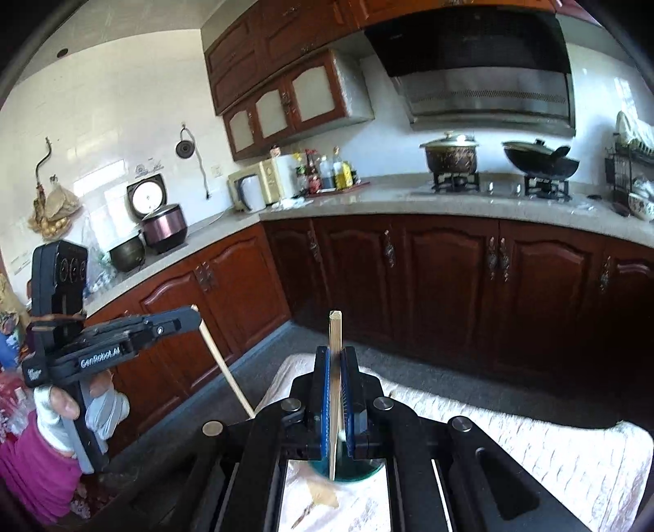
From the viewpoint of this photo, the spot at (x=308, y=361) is 56 centimetres away.
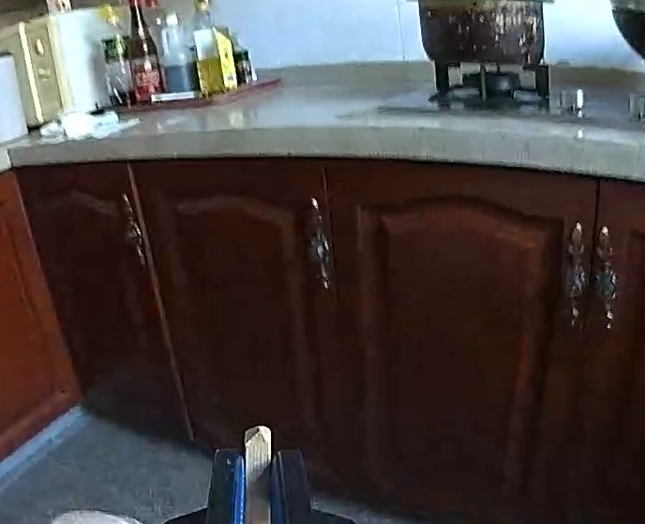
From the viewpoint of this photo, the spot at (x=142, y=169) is 103 centimetres away.
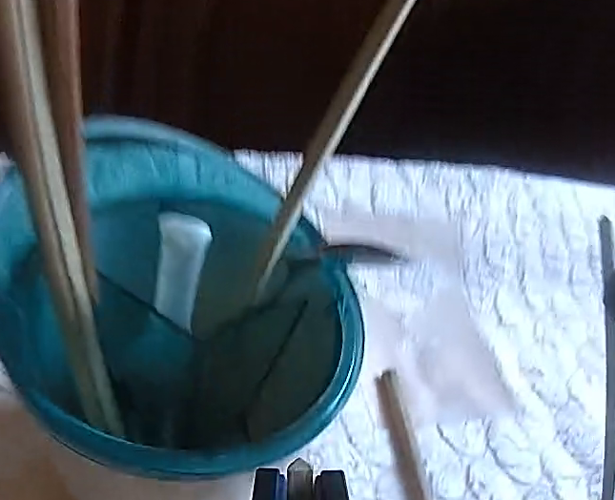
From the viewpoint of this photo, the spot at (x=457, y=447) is 31 centimetres away.
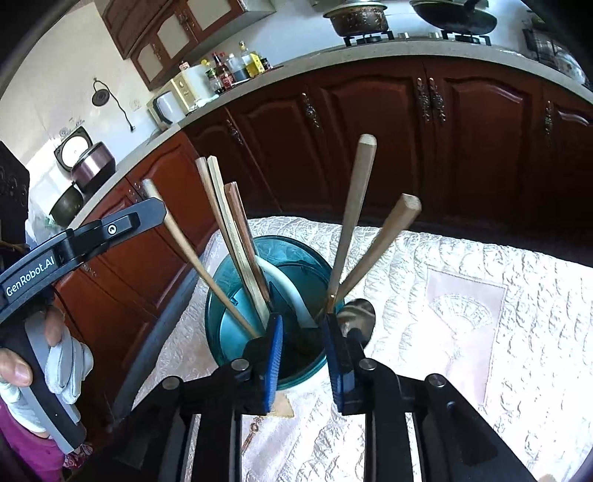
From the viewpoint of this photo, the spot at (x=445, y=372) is 18 centimetres away.
